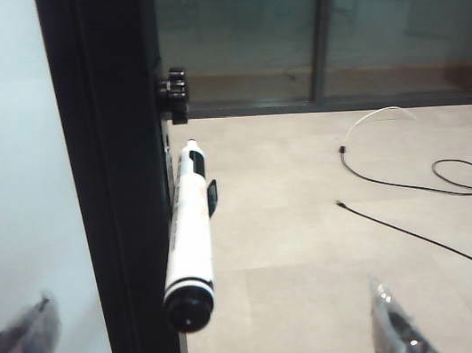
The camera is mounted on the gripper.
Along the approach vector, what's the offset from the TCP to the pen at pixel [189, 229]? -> 5.1 centimetres.
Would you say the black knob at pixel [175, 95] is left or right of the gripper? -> Left.
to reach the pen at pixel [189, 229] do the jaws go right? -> No.
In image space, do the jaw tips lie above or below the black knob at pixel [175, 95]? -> Below.
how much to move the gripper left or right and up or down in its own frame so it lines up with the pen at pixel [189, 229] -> 1.5 centimetres to the left / 2.5 centimetres down.
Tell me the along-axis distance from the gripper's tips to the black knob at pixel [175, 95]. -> 7.7 centimetres.
